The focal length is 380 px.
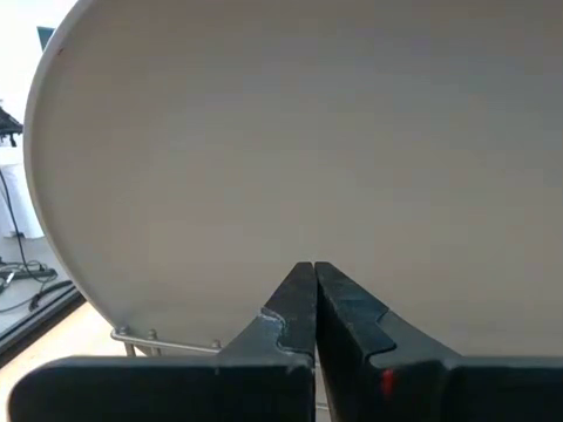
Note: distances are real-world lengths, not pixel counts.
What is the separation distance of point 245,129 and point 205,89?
2.2 centimetres

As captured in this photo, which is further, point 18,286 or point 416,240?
point 18,286

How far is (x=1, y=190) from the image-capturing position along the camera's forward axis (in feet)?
8.921

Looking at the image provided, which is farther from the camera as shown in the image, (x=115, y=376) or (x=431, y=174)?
(x=431, y=174)

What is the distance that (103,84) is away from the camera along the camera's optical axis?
0.140m

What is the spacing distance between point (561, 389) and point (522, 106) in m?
0.128

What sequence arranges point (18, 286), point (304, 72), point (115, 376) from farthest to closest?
point (18, 286), point (304, 72), point (115, 376)

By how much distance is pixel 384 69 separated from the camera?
0.444ft

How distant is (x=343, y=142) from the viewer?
0.506ft

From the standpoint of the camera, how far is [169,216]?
172 millimetres

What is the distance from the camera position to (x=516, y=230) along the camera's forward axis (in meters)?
0.158

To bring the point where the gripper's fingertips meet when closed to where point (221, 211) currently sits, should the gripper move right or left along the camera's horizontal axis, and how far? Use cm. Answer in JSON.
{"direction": "left", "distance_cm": 3.8}

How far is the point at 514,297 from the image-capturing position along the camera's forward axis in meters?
0.165

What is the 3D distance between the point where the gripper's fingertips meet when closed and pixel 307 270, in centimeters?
1.2

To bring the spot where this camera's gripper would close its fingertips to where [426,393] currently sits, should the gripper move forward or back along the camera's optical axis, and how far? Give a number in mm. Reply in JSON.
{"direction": "back", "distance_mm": 67}

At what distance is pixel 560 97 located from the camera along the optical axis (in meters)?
0.130

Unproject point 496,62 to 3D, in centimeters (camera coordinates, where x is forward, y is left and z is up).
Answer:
(12.8, -7.3, 5.0)

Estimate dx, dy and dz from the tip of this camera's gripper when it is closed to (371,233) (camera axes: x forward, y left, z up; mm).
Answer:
(59, -29, 10)

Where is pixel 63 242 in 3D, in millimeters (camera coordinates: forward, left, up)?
(173, 99, -14)

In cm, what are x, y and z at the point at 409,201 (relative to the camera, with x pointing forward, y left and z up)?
(16.1, -5.5, 0.4)

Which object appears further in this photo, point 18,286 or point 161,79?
point 18,286

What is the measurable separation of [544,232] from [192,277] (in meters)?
0.157

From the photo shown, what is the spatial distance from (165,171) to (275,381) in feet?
0.463

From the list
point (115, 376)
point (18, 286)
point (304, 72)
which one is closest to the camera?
point (115, 376)

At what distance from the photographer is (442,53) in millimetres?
129

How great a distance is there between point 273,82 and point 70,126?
80mm
